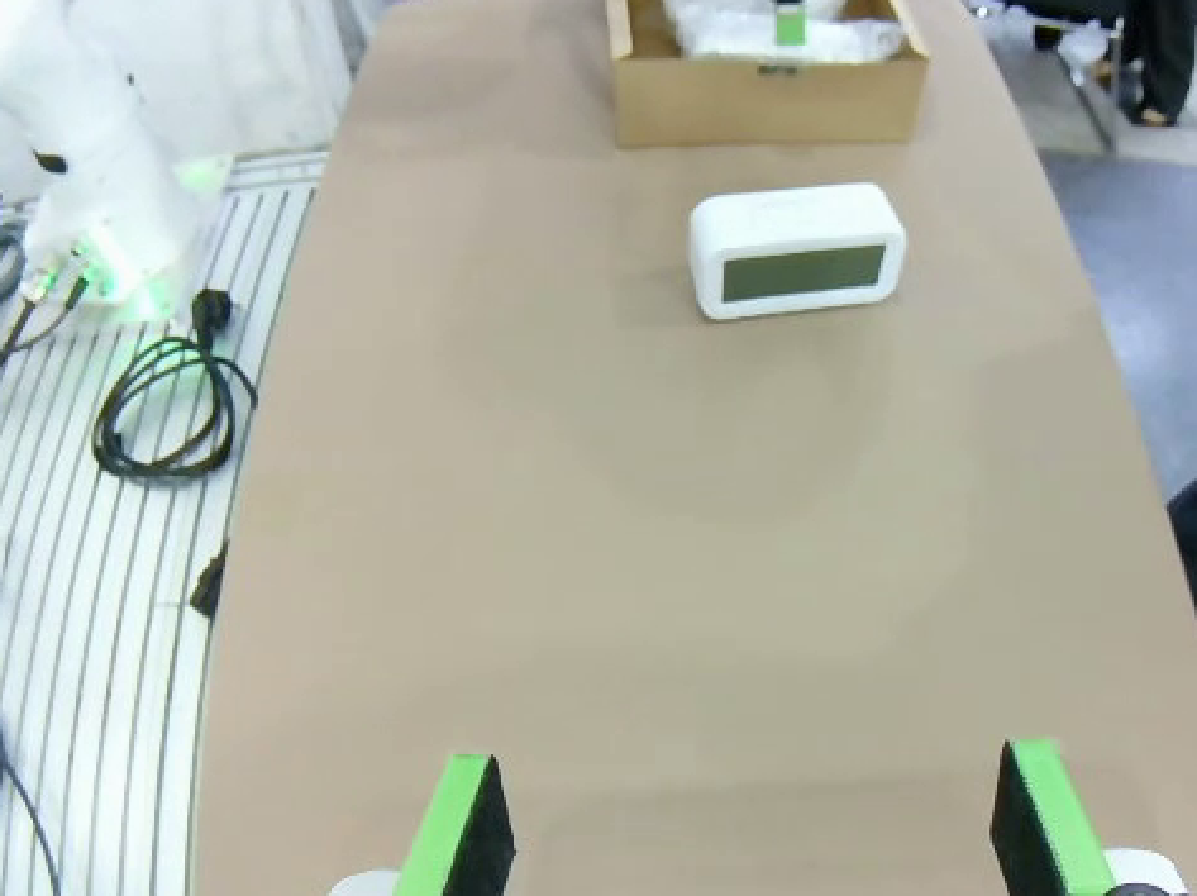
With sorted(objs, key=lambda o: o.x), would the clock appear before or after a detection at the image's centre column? after
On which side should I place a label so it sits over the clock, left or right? right
